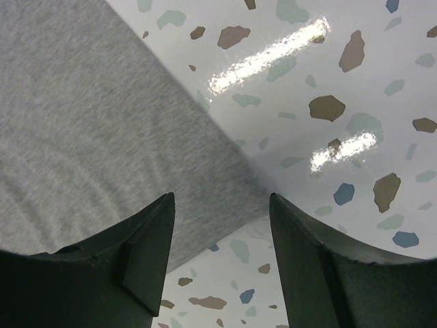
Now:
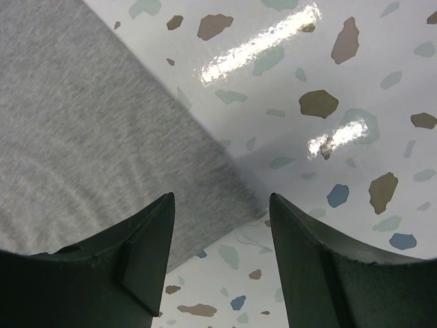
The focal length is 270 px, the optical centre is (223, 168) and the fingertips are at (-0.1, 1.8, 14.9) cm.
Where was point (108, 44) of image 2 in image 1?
[136, 51]
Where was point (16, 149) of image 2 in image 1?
[47, 144]
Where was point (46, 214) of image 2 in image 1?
[71, 205]
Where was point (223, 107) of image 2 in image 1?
[239, 109]
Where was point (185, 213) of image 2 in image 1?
[200, 207]
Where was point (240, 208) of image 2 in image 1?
[252, 203]
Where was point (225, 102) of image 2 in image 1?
[241, 105]
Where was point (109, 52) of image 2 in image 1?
[137, 58]
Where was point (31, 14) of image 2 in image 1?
[70, 24]
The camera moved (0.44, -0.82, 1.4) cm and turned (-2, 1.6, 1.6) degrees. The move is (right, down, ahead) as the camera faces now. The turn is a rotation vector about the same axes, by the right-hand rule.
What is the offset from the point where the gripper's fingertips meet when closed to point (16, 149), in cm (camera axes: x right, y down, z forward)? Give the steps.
Same point in image 1: (47, 144)
Lens distortion: small
Corrected for the turn = (47, 144) rotated by (2, -1.6, -1.6) degrees = (35, 139)
Disparity in x = 35 - 16 = 19 px
Pixels from centre = 35 - 223 = -188 px
Depth = (focal length * move right - pixels from centre * move ahead) / disparity = (270 * 0.44 - (-188) * 1.4) / 19 = (118.8 - (-263.2)) / 19 = 382 / 19 = 20.1 cm
Right of the camera ~ -15.8 cm
Down from the camera ~ -1.4 cm
From the fingertips = (right, down, depth) - fingertips = (-15.8, -1.4, 20.1) - (-0.1, 1.8, 14.9) = (-15.7, -3.2, 5.2) cm
Between the fingers? no
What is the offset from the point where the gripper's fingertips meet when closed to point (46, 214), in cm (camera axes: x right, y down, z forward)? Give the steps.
Same point in image 1: (71, 205)
Lens distortion: small
Corrected for the turn = (71, 205) rotated by (2, -1.6, -1.6) degrees = (63, 200)
Disparity in x = 63 - 46 = 17 px
Pixels from centre = 63 - 223 = -160 px
Depth = (focal length * move right - pixels from centre * move ahead) / disparity = (270 * 0.44 - (-160) * 1.4) / 17 = (118.8 - (-224)) / 17 = 342.8 / 17 = 20.2 cm
Right of the camera ~ -13.5 cm
Down from the camera ~ 3.5 cm
From the fingertips = (right, down, depth) - fingertips = (-13.5, 3.5, 20.2) - (-0.1, 1.8, 14.9) = (-13.4, 1.7, 5.3) cm
Between the fingers? no
